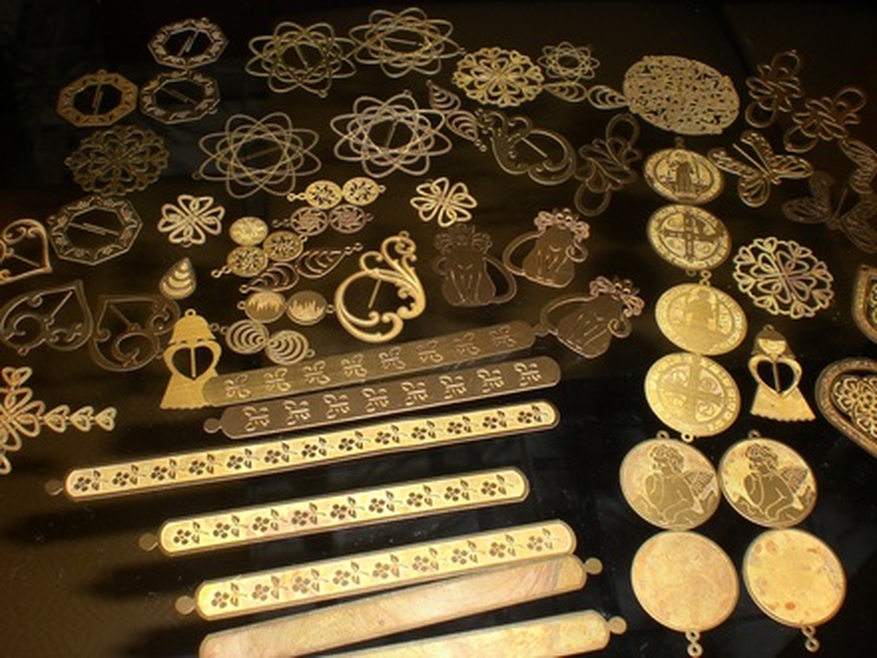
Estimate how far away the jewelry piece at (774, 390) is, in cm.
35.5
